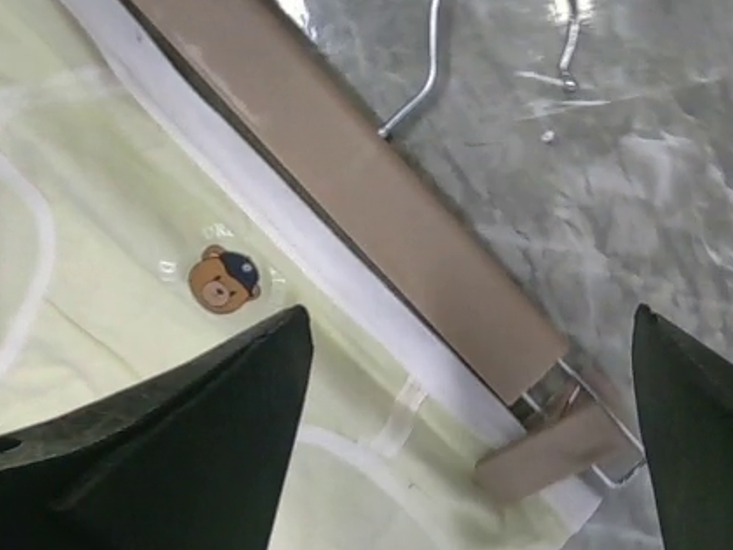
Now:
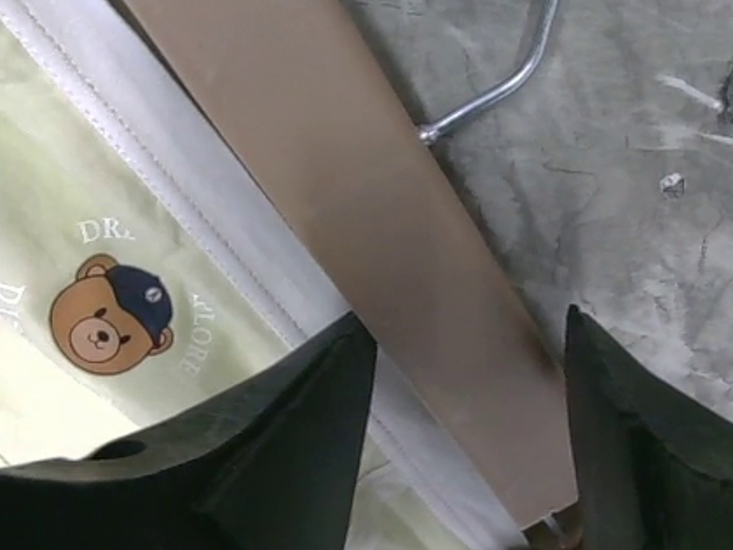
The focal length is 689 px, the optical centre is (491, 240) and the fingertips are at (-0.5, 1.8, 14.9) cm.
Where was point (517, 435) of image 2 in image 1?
[496, 336]
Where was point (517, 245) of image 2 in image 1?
[463, 200]
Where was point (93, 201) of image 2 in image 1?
[208, 214]
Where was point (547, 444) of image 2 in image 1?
[522, 340]
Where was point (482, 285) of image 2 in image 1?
[447, 233]
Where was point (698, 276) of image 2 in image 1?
[590, 199]
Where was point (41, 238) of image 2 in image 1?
[181, 235]
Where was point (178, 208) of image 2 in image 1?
[258, 210]
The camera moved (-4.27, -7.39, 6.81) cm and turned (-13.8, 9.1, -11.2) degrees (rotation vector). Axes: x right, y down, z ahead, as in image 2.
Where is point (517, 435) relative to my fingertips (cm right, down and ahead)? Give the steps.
Match in image 1: (496, 336)
Lens distortion: small
Corrected for the turn = (496, 336) rotated by (13.8, -9.1, 11.2) degrees = (383, 158)
Shift in y = 158 - 435 = -277 px
Pixels from centre = 158 - 240 = -82 px
Depth = (focal length * move down - pixels from centre * move ahead) / shift = (689 * (-7.39) - (-82) * 6.81) / (-277) = (-5091.71 - (-558.42)) / (-277) = -4533.29 / (-277) = 16.4 cm
Right of the camera = (x - centre x) * depth / focal length = (517 - 491) * 16.4 / 689 = 0.6 cm
Down from the camera = (y - centre y) * depth / focal length = (435 - 240) * 16.4 / 689 = 4.6 cm
Offset = (right, down, depth) - fingertips = (0.6, 4.6, 16.4) - (-0.5, 1.8, 14.9) = (1.1, 2.8, 1.5) cm
Between the fingers? no
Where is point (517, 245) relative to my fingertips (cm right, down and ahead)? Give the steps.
Match in image 1: (463, 200)
Lens distortion: small
Corrected for the turn = (463, 200) rotated by (13.8, -9.1, 11.2) degrees = (374, 10)
Shift in y = 10 - 245 = -235 px
Pixels from centre = 10 - 240 = -230 px
Depth = (focal length * move down - pixels from centre * move ahead) / shift = (689 * (-7.39) - (-230) * 6.81) / (-235) = (-5091.71 - (-1566.3)) / (-235) = -3525.41 / (-235) = 15.0 cm
Right of the camera = (x - centre x) * depth / focal length = (517 - 491) * 15.0 / 689 = 0.6 cm
Down from the camera = (y - centre y) * depth / focal length = (245 - 240) * 15.0 / 689 = 0.1 cm
Offset = (right, down, depth) - fingertips = (0.6, 0.1, 15.0) - (-0.5, 1.8, 14.9) = (1.1, -1.7, 0.1) cm
Between the fingers? maybe
